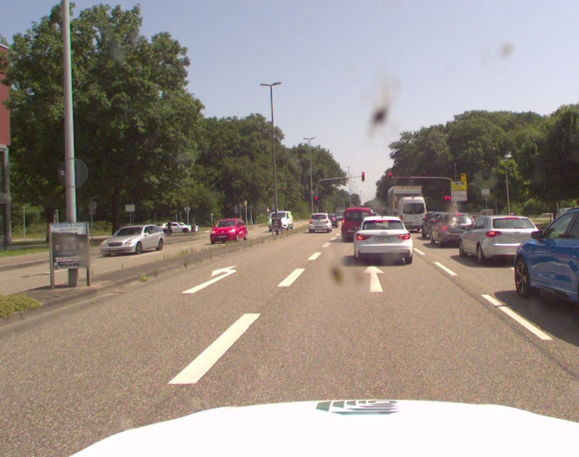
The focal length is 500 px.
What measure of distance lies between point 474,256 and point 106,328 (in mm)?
12645

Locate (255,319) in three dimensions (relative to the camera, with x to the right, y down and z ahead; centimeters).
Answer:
(-43, 128, 728)

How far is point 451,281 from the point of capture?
10.3 meters

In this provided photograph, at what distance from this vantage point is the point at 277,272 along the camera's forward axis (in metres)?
13.0

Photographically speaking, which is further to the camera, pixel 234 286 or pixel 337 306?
pixel 234 286

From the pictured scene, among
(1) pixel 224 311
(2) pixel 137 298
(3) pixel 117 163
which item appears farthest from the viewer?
(3) pixel 117 163

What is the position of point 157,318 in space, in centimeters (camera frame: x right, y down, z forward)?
(-185, 129, 761)

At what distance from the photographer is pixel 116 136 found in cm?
3271

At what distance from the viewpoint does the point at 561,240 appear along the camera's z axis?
271 inches

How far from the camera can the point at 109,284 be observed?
34.5 feet

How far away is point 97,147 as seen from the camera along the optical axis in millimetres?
32478

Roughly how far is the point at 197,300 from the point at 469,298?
15.7 feet

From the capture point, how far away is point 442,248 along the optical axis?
2007 cm

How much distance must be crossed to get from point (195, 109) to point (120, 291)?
24.0 meters

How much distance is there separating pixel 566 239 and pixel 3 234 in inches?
1554

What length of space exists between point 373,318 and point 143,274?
662 centimetres

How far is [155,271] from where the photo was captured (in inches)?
500

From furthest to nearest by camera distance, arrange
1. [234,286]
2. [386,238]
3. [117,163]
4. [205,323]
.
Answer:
[117,163]
[386,238]
[234,286]
[205,323]

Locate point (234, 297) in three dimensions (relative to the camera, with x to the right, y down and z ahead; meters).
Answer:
(-0.93, 1.24, 9.38)

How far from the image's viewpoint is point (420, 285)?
999 cm

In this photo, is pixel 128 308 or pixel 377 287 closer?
pixel 128 308

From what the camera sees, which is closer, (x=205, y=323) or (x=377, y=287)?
(x=205, y=323)

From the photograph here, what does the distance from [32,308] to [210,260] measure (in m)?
8.46
